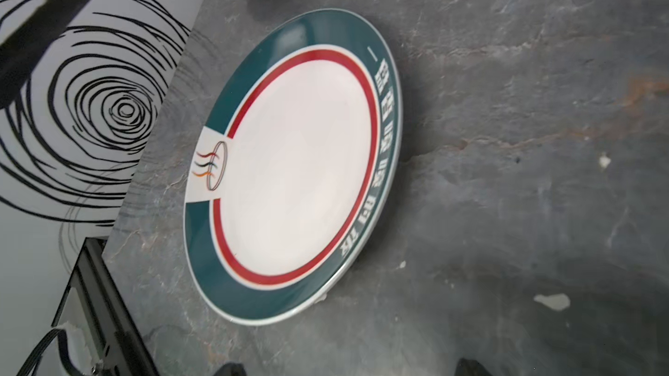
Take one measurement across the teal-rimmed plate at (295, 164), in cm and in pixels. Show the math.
Real span ~ 19.3 cm
Edges: (225, 318), (361, 16)
Span in pixels = sqrt((361 - 225)**2 + (318 - 16)**2) = 331 px
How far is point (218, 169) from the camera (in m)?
0.262
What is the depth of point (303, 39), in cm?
23.0
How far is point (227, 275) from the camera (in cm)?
21.6
